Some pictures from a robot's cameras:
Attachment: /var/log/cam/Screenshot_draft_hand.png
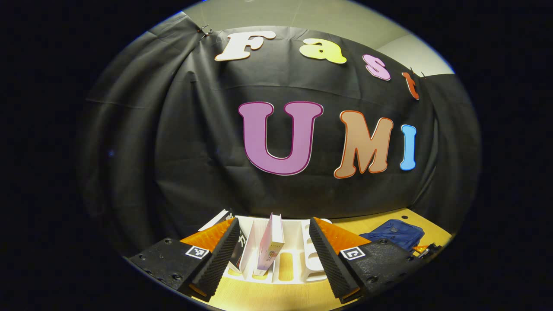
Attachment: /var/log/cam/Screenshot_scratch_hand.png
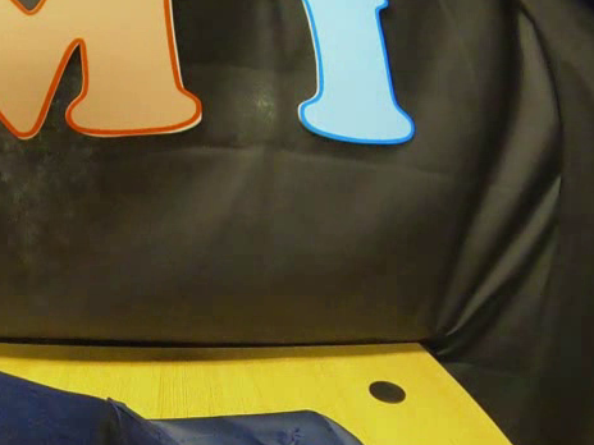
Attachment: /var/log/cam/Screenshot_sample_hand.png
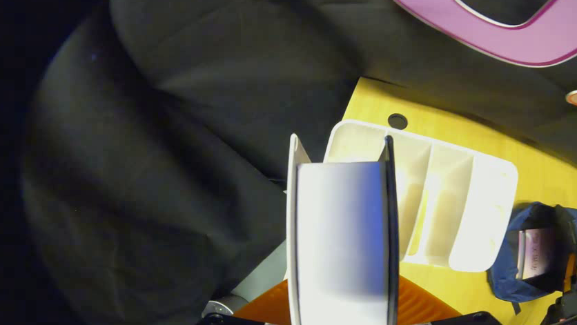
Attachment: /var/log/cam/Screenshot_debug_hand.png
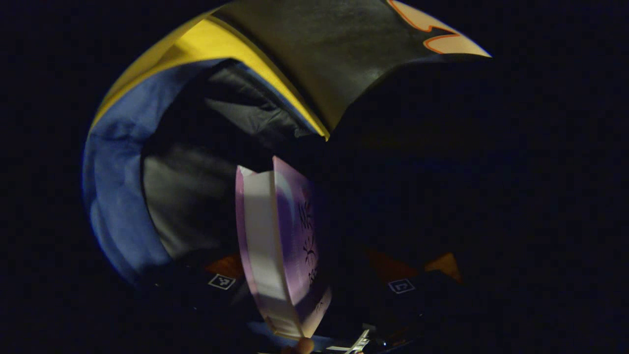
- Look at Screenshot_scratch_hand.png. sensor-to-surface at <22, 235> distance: 38.4 cm
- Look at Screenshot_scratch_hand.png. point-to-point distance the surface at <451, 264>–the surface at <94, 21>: 59.9 cm
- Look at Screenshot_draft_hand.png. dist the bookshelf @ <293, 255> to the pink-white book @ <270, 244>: 27.1 cm
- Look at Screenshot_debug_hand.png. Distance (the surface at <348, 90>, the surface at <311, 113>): 13.2 cm
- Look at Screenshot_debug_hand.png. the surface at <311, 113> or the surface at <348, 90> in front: the surface at <348, 90>
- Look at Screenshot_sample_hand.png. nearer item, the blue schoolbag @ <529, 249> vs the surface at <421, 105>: the blue schoolbag @ <529, 249>
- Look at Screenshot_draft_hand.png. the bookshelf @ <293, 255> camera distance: 40.2 cm
